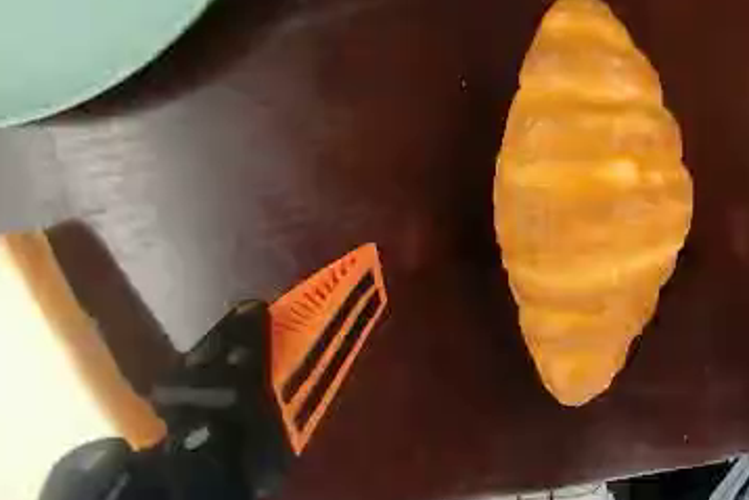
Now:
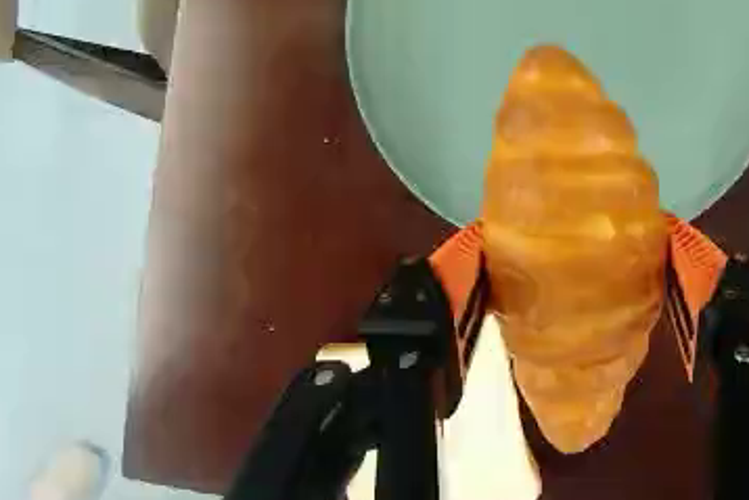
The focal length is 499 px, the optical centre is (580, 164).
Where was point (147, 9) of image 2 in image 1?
out of view
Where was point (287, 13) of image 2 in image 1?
out of view
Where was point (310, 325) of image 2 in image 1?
out of view
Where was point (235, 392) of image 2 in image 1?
out of view
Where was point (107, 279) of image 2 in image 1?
hidden
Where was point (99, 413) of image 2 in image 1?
hidden
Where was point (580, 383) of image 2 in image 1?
moved
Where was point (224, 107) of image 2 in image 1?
out of view
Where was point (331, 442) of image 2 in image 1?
on the gripper
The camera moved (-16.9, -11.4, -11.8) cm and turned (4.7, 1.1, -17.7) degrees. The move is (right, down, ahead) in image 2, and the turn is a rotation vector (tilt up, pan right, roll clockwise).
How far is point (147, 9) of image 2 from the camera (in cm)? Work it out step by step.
In image 1: out of view, so can't triangulate
Depth ~ 54.4 cm
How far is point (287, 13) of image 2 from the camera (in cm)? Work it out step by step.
In image 1: out of view, so can't triangulate
Depth ~ 29.7 cm
